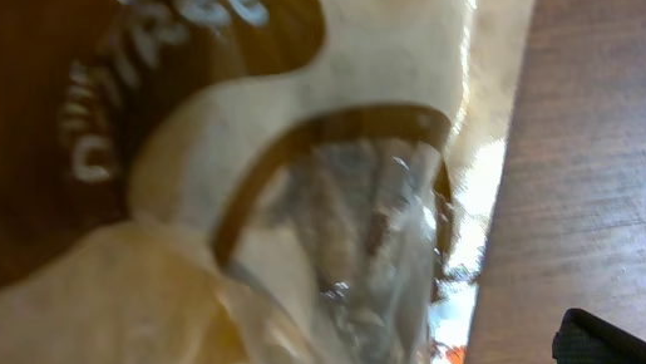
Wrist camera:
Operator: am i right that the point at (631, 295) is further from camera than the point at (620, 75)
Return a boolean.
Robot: true
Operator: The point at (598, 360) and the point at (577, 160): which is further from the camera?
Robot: The point at (577, 160), it's more distant.
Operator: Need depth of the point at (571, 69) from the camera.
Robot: It's roughly 3.7 inches from the lens.
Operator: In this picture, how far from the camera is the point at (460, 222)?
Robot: Looks like 4.4 inches.
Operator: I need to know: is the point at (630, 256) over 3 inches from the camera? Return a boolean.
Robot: true
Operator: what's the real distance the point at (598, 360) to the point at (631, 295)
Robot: I get 2.2 inches.
